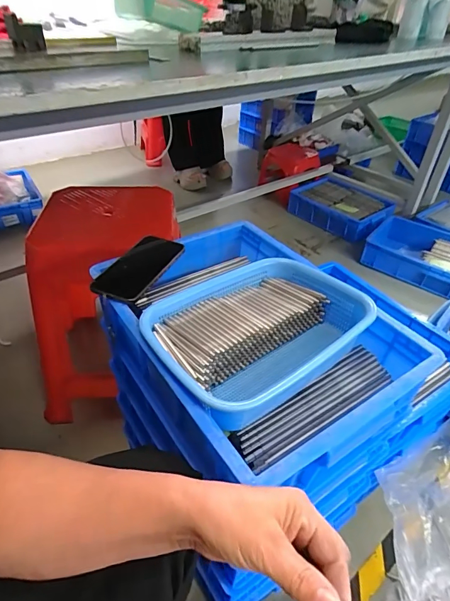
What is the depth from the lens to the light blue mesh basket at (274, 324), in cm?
52.1
